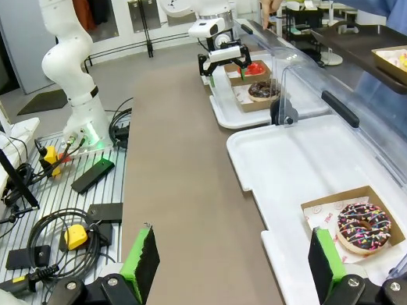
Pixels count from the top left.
**What depth does the camera see the spot at pixel (209, 153) at, in centimetres?**
64.8

**how far the sprinkled donut at (363, 228) from the spot at pixel (360, 118)
Answer in centimetres.**
17.1

**Give me the range from the camera to the sprinkled donut at (363, 228). Answer in centimetres.**
37.8

